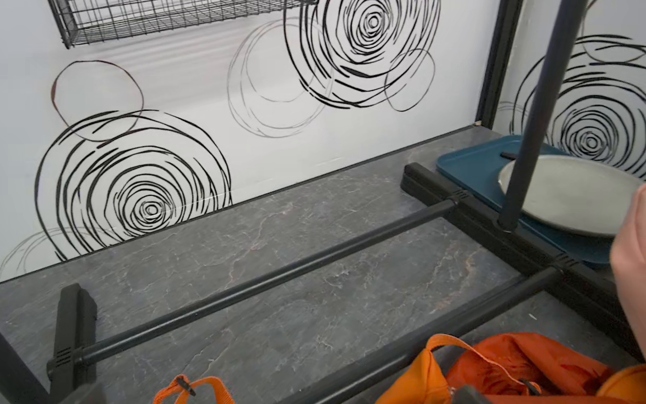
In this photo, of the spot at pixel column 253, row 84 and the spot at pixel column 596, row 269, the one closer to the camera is the spot at pixel column 596, row 269.
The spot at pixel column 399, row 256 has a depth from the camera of 52.9 centimetres.
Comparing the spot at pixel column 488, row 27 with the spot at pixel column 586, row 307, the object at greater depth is the spot at pixel column 488, row 27.
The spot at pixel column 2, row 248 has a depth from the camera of 50.2 centimetres.
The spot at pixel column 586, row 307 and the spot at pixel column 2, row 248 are 80.3 centimetres apart.
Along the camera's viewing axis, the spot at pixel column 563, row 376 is 34.5 centimetres out.
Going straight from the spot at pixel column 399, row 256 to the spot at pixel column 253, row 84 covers 35.4 centimetres.
